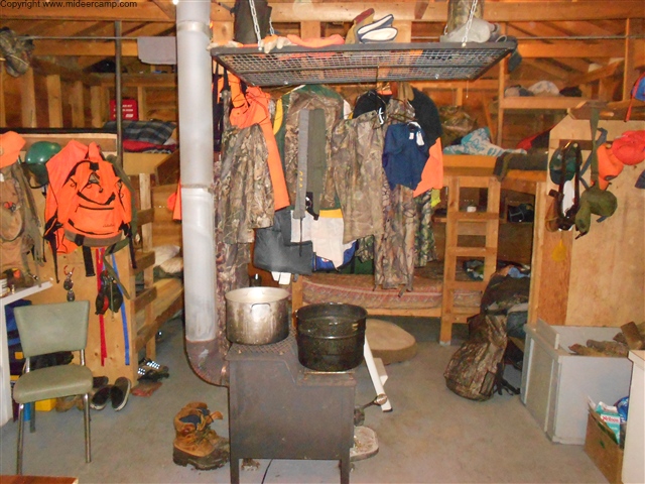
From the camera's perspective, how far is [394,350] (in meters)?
4.23

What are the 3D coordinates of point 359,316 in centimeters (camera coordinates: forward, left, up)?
(277, -22, -44)

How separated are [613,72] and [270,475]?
17.9 feet

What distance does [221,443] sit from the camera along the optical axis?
288cm

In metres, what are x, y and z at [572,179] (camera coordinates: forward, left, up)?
(3.19, -1.70, 0.42)

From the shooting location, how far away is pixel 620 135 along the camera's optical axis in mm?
3189

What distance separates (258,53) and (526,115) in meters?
5.60

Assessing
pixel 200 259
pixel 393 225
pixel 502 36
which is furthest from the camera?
pixel 393 225

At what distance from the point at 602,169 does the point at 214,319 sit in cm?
267

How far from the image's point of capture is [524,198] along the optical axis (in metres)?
6.14

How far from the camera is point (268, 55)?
230 cm

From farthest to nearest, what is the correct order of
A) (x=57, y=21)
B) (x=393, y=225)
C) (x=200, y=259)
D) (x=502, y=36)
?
(x=57, y=21), (x=393, y=225), (x=200, y=259), (x=502, y=36)

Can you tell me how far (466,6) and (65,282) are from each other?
325 centimetres

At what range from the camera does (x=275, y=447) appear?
8.18 ft

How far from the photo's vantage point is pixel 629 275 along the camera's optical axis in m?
3.30

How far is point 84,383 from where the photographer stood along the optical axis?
276 cm

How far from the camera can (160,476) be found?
2.68 metres

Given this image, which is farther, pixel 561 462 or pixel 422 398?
pixel 422 398

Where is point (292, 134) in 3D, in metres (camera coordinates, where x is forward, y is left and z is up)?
(2.86, 0.18, 0.66)

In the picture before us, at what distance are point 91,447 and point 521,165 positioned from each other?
3.90m

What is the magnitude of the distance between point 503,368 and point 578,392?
0.79 metres

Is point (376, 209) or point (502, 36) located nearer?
point (502, 36)

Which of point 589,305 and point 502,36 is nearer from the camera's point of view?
point 502,36
